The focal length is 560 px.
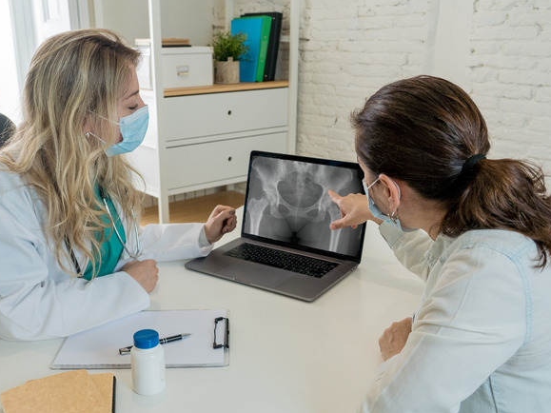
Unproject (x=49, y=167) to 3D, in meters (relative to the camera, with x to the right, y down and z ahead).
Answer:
(-0.48, -0.08, 1.18)

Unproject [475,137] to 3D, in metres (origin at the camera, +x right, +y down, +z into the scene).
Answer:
(0.31, -0.11, 0.88)

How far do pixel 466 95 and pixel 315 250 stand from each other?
26.4 inches

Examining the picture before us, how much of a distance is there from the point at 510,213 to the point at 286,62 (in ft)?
9.22

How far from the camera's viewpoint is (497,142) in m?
2.61

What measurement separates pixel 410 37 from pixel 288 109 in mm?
859

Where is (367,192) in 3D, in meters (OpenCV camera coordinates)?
(0.17, -0.03, 1.02)

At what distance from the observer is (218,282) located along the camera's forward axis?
52.8 inches

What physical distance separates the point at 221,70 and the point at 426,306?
265 cm

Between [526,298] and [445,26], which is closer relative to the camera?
[526,298]

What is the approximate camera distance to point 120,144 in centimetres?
131

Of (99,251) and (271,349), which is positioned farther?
(99,251)

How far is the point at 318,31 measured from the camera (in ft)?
10.8

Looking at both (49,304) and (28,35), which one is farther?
(28,35)

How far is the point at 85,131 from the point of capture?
124 centimetres

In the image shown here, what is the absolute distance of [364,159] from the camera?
0.96 metres

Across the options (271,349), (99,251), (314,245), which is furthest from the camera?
(314,245)

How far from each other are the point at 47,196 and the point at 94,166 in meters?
0.23

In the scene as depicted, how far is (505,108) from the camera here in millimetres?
2545

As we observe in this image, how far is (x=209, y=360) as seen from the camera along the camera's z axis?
39.6 inches

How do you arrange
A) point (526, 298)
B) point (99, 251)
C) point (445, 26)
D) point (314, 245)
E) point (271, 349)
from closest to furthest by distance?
1. point (526, 298)
2. point (271, 349)
3. point (99, 251)
4. point (314, 245)
5. point (445, 26)

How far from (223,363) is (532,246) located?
1.80ft

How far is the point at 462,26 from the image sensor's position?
2622 mm
